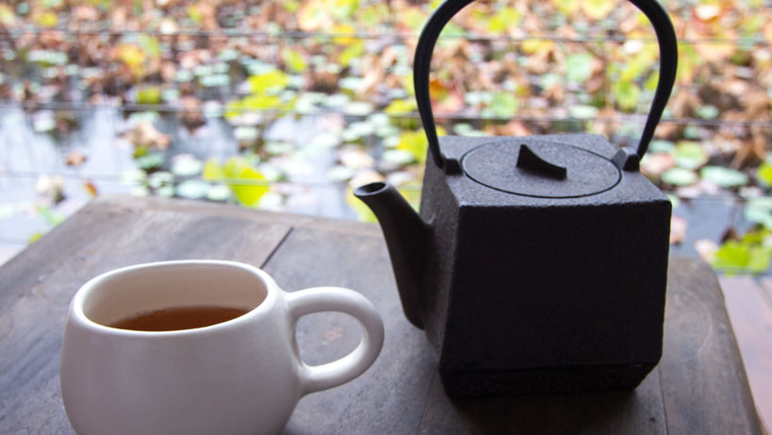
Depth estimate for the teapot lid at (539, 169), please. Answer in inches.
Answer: Close to 18.1 in.
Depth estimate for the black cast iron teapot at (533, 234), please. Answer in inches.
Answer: Close to 16.9 in.
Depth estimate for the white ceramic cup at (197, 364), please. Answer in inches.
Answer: Close to 15.1 in.
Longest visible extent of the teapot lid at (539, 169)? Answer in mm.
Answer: around 71 mm
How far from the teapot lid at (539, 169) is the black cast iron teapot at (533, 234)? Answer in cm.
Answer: Around 4.2 cm, point to point.
